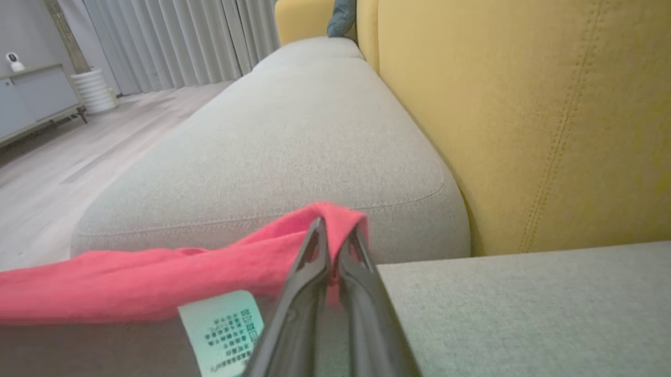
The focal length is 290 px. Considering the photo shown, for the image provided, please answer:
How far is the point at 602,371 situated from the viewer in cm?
13.0

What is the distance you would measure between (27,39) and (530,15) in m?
3.602

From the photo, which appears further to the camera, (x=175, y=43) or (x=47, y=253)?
(x=175, y=43)

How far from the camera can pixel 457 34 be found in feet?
1.346

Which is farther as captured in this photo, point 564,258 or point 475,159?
point 475,159

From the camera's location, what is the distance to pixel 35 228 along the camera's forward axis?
1.054m

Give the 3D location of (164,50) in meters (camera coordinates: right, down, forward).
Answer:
(-1.866, -1.510, 3.205)

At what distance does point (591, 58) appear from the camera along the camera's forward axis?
226 millimetres

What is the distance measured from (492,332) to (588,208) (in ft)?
0.687

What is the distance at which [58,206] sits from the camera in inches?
46.47

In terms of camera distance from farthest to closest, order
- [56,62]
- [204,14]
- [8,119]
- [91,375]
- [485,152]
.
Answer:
1. [204,14]
2. [56,62]
3. [8,119]
4. [485,152]
5. [91,375]

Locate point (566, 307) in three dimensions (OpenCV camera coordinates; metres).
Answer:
(0.137, 0.070, 0.167)

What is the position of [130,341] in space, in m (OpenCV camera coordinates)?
(-0.131, 0.098, 0.177)

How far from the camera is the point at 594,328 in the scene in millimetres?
152

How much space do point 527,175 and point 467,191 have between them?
104 mm

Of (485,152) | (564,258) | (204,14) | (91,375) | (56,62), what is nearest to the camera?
(91,375)

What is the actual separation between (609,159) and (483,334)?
214 millimetres

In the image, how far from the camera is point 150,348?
0.557 ft

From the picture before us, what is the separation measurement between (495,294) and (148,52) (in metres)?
4.028

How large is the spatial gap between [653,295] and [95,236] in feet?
1.789

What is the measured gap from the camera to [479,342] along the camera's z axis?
0.500 ft

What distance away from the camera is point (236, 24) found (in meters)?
3.104

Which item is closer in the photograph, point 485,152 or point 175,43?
point 485,152
